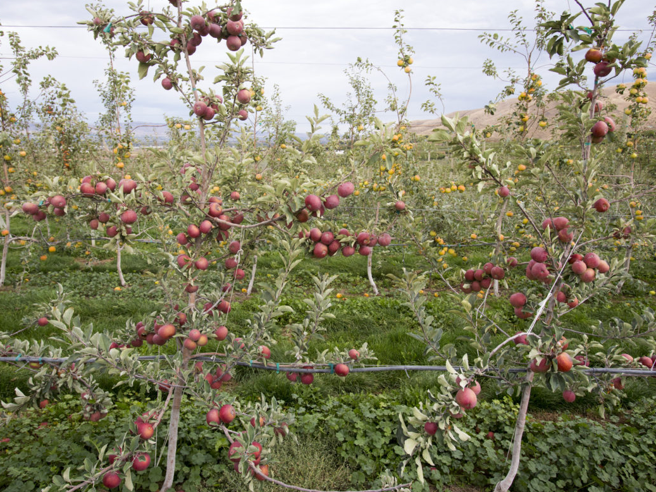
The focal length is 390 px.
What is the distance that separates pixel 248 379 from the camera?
333 cm

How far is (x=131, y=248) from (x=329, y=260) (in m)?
5.18

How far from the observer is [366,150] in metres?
1.50

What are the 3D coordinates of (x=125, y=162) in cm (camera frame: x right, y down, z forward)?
(-359, -148, 670)

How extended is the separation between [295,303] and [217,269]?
1681 millimetres

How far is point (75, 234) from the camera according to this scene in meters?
7.19

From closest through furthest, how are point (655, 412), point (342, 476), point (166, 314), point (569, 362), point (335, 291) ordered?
point (569, 362) → point (166, 314) → point (342, 476) → point (655, 412) → point (335, 291)

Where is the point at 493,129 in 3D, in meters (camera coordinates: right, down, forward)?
(2.01, -1.42, 4.78)

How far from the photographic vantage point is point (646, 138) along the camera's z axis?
663cm

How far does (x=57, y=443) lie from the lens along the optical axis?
242cm

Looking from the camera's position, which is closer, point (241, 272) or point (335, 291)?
point (241, 272)

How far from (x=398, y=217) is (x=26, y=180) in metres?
5.52

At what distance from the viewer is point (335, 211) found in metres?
8.08

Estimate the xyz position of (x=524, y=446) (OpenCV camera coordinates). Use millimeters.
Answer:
(1290, 1325, 2602)

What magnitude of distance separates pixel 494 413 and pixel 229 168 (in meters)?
2.53

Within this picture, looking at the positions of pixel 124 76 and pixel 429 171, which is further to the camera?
pixel 429 171

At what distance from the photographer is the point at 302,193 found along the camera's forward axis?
5.37 feet

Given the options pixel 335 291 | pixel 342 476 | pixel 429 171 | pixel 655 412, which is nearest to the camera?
pixel 342 476

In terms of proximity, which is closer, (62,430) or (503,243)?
(62,430)

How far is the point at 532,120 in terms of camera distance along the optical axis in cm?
480

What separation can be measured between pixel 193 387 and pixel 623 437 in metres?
2.83

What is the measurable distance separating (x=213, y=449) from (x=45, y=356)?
1.19 metres

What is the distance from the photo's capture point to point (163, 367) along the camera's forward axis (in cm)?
304
